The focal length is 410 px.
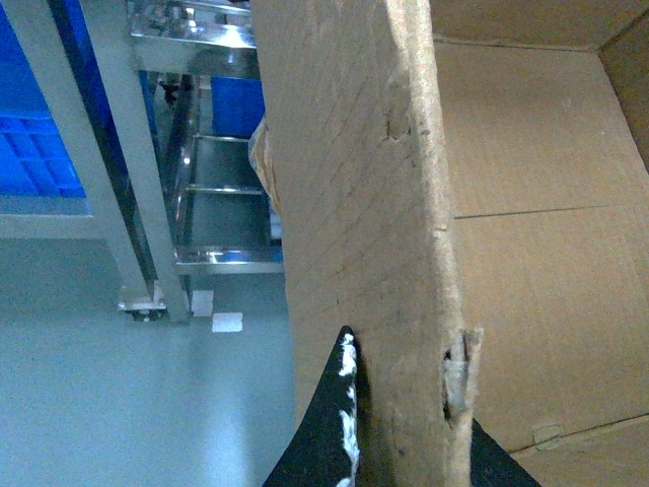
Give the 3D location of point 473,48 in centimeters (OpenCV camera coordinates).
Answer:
(11.5, -17.1, 33.6)

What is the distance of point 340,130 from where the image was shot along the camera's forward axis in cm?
10.0

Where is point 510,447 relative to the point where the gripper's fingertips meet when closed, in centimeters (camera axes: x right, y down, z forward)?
(10.1, 9.8, 15.2)

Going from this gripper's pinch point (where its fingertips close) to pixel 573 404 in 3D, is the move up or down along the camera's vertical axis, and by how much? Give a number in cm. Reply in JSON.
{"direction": "down", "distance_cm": 7.8}

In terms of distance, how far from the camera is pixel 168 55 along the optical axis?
39.4 cm

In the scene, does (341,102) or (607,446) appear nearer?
(341,102)

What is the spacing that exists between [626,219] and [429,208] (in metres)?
0.344

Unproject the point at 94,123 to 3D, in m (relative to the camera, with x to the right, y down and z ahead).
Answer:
(-0.269, -0.147, 0.453)

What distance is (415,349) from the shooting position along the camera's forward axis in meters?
0.067

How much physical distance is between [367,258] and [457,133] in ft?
0.829

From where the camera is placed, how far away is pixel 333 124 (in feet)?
0.337

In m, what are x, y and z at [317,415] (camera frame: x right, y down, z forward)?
(-0.003, 0.027, 0.068)

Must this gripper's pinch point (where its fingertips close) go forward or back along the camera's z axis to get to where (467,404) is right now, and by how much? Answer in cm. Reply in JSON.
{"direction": "back", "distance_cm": 4.0}

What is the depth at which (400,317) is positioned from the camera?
7.3 centimetres

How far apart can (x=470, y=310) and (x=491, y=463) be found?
8.65 inches

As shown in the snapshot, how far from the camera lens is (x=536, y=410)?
26.2cm

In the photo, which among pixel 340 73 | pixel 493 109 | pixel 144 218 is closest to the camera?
pixel 340 73

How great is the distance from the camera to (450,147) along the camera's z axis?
302 millimetres

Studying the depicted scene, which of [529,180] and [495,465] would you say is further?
[529,180]

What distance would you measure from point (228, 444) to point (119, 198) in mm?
502

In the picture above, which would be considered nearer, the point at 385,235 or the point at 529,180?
the point at 385,235

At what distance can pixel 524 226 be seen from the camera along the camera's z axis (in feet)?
0.980

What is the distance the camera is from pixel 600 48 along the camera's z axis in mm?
369

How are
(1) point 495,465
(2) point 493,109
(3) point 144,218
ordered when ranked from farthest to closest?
(3) point 144,218, (2) point 493,109, (1) point 495,465

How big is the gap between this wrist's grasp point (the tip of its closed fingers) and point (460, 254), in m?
0.196

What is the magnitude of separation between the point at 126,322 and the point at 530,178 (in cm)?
84.1
